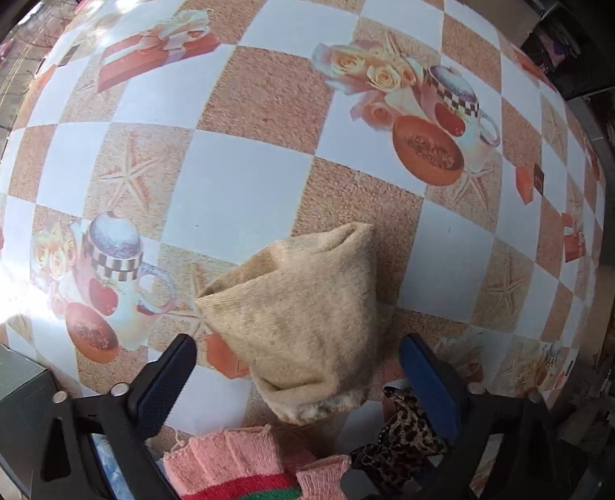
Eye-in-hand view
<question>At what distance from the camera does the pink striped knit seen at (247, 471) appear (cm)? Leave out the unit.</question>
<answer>8.9</answer>
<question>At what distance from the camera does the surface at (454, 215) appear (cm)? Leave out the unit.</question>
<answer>12.9</answer>
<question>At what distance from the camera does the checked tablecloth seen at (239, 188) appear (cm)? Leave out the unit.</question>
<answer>11.5</answer>
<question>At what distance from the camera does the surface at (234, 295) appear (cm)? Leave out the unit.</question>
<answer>8.5</answer>
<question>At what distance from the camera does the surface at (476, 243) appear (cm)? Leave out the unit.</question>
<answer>13.2</answer>
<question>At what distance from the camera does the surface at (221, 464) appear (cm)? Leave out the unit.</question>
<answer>9.0</answer>
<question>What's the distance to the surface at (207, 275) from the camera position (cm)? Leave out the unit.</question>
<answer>11.6</answer>
